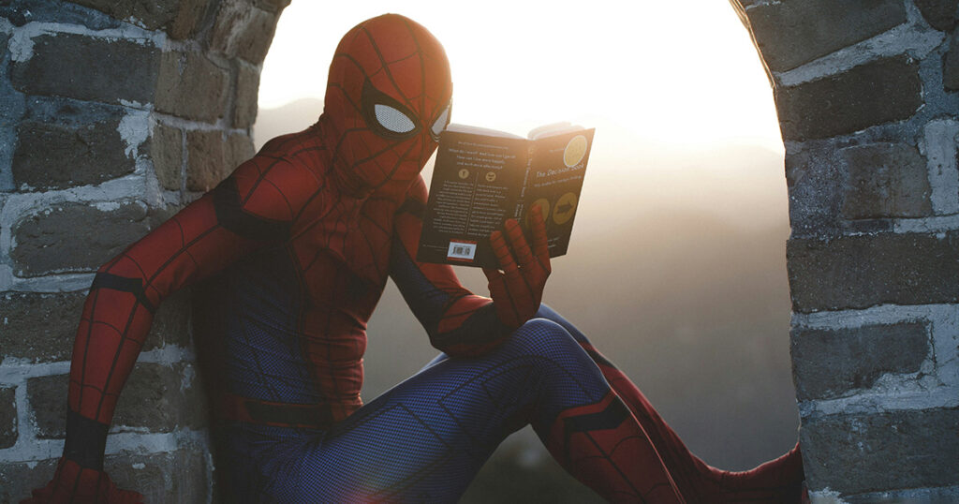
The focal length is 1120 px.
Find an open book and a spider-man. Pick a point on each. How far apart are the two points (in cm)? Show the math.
Open book: at (501, 188), depth ≈ 147.5 cm
Spider-man: at (326, 297), depth ≈ 158.5 cm
Difference in the image plane ≈ 28.6 cm
Depth difference = 158.5 - 147.5 = 11.0 cm
Straight-line distance = √(difference in the image plane² + depth difference²) = √(28.6² + 11.0²) = 30.6 cm
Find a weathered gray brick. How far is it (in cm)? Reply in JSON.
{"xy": [134, 403], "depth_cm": 150.3}
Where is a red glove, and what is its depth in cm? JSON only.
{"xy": [519, 272], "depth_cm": 150.3}
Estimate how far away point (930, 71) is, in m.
1.44
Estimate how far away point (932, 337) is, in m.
1.46
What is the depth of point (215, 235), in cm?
143.1
